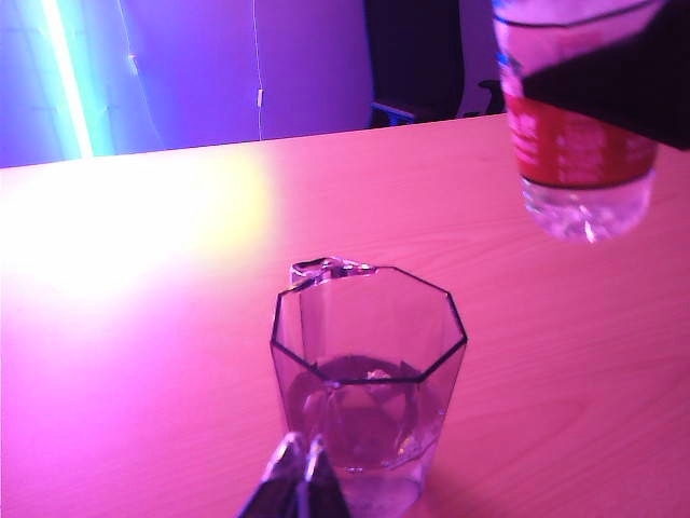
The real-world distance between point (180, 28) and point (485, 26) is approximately 114.7 centimetres.
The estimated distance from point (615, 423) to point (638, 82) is 18.9 centimetres.
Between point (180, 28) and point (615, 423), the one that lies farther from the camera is point (180, 28).
